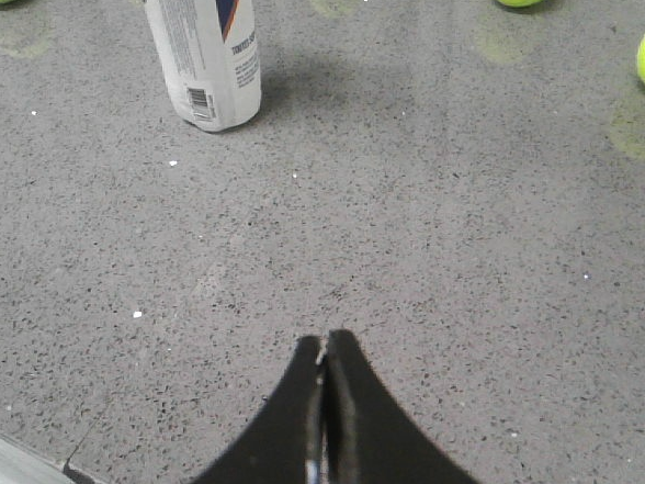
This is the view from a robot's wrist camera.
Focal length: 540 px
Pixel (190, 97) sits 40.0 centimeters from the camera.
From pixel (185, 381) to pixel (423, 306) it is 14.2 centimeters.
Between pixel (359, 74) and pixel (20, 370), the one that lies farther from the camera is pixel (359, 74).
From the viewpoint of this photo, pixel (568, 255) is 34.4 centimeters away.
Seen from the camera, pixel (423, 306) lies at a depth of 32.3 centimeters.
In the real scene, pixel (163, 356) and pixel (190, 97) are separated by 19.5 centimeters, point to point.
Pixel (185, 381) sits 29.9 centimeters from the camera.
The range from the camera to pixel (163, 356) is 30.9 centimeters.
